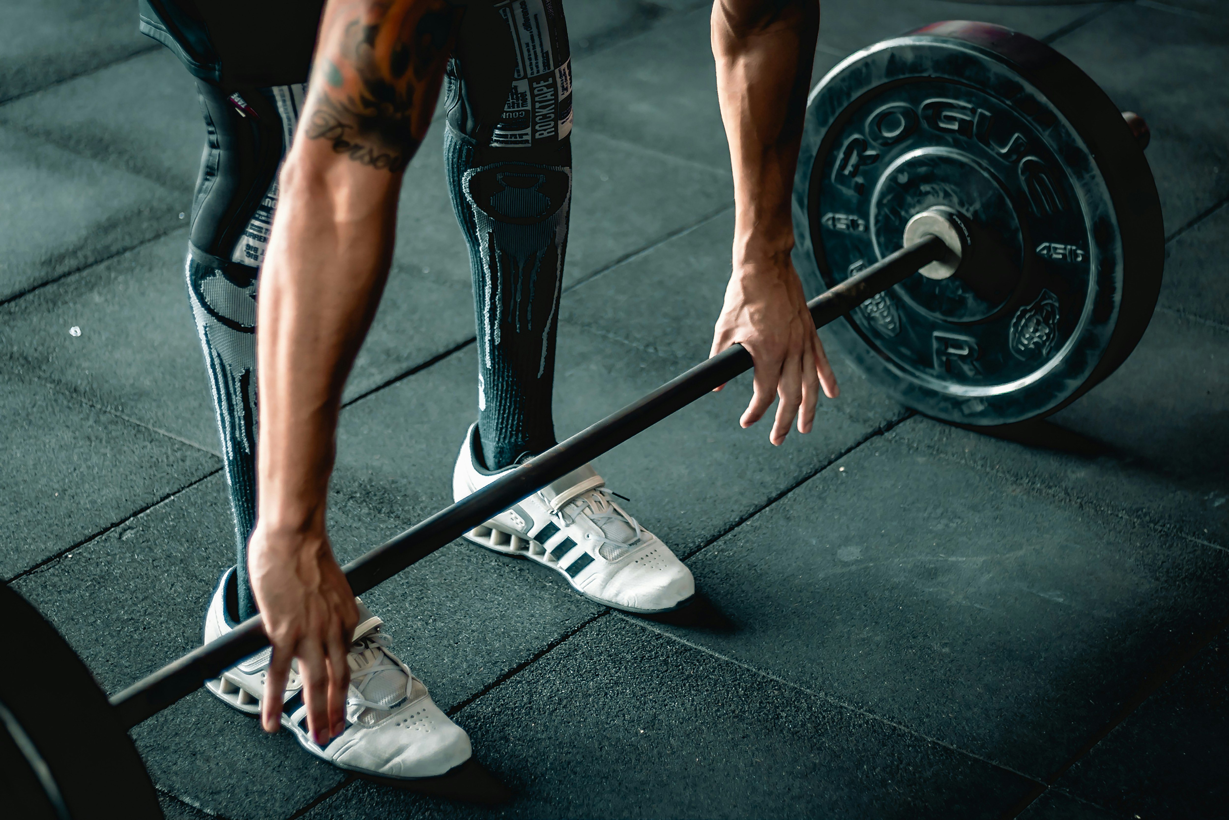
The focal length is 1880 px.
> Point column 938, row 447 or the black barbell shaft at column 516, row 488: which one is nearer the camera?
the black barbell shaft at column 516, row 488
> Distance of the weight plate at column 1012, row 205 relative to the white weightlifting shoe at column 370, row 703?
0.90 m
> Judging from the image, how far is the black barbell shaft at column 516, row 488 from the compression sock at column 231, row 389?
0.28 m
> 4 m: is the white weightlifting shoe at column 370, row 703 farther than that from the camera?
no
> How far into the scene is the weight plate at column 1012, row 205, counting from the camera?
2.08 m
> depth of the compression sock at column 231, row 389
1.73 m
